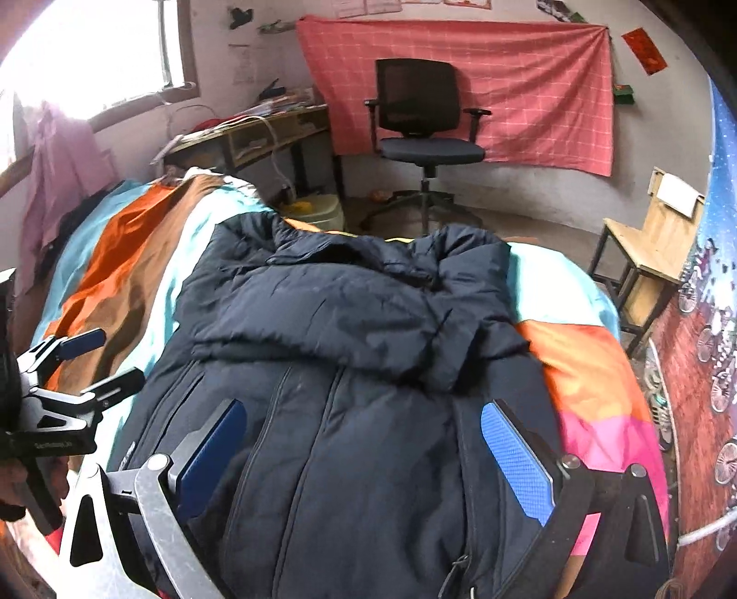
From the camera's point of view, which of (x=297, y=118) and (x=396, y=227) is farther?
(x=396, y=227)

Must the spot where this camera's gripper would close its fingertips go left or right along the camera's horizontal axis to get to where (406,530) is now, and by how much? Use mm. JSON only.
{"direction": "right", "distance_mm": 30}

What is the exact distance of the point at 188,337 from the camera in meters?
0.340

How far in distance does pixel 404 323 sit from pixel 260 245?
31.5 centimetres

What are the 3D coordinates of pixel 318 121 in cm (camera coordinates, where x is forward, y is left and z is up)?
(125.8, 25.0, 108.1)

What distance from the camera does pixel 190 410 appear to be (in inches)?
9.99

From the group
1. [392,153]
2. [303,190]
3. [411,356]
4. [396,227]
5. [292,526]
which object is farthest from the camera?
[303,190]

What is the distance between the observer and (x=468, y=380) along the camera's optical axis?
27.5cm

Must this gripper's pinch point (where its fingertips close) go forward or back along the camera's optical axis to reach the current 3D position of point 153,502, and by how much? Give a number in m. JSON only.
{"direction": "back", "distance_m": 0.084}

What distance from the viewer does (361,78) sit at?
120.1cm

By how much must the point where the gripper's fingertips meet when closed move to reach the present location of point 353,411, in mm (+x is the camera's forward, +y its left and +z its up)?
(120, 11, -46)

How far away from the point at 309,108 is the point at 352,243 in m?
1.285

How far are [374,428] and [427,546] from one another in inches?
4.38

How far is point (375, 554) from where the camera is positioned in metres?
0.149

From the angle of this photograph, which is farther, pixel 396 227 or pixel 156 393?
pixel 396 227

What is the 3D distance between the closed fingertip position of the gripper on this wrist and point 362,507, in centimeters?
11.0

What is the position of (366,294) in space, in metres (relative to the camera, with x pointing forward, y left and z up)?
(0.305, -0.002, 0.028)

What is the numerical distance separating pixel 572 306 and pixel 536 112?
5.039 ft

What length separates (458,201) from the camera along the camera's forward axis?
168.9 centimetres

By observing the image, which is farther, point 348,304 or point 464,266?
point 464,266

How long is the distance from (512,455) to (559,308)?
1.274 ft

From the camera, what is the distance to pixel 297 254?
1.290 ft

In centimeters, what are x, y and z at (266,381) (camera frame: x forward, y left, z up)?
(28.0, 10.2, -6.3)

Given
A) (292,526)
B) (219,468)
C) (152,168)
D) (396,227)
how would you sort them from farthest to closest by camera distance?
1. (396,227)
2. (152,168)
3. (292,526)
4. (219,468)

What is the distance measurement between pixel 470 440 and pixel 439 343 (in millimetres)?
100

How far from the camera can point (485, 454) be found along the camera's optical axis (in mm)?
212

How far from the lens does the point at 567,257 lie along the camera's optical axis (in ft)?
4.133
